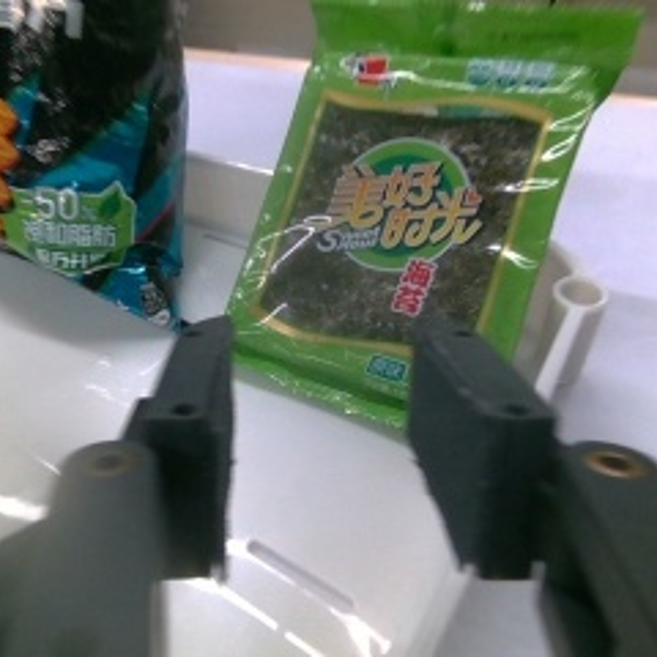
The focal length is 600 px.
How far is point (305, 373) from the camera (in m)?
0.217
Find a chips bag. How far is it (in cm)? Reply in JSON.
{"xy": [47, 83], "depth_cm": 20.9}
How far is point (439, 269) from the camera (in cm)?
20.6
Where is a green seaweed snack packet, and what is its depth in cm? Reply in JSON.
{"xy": [453, 91], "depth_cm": 21.8}
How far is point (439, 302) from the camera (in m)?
0.203
